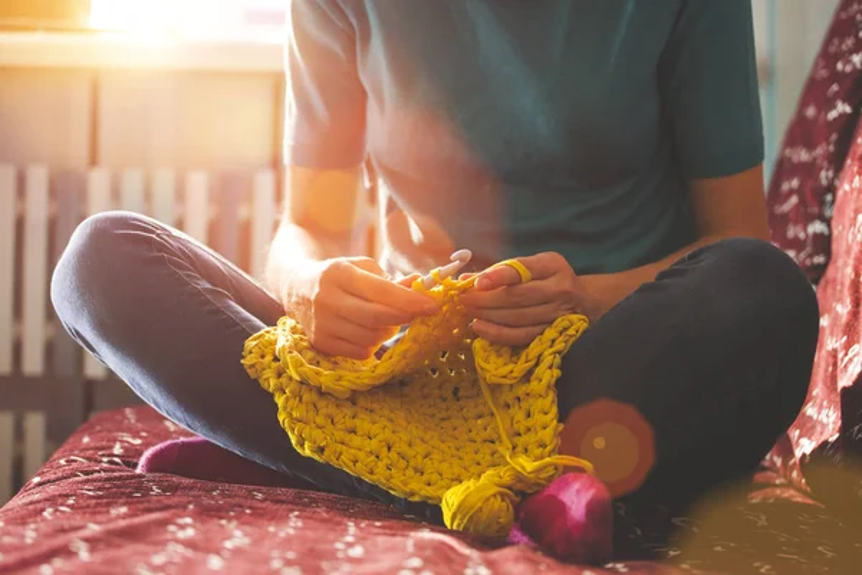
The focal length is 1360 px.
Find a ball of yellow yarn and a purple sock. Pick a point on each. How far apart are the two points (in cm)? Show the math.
Ball of yellow yarn: pixel (479, 508), depth: about 117.5 cm
Purple sock: pixel (568, 521), depth: about 113.0 cm
Difference in the image plane: about 7.3 cm
Depth difference = 117.5 - 113.0 = 4.5 cm
Distance = sqrt(difference in the image plane^2 + depth difference^2) = sqrt(7.3^2 + 4.5^2) = 8.6 cm
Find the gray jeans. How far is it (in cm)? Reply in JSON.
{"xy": [632, 357], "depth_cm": 121.3}
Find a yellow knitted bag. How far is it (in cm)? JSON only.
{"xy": [427, 411], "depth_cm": 132.1}
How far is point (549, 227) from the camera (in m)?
1.501
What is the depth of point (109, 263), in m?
1.353
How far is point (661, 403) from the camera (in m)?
1.208
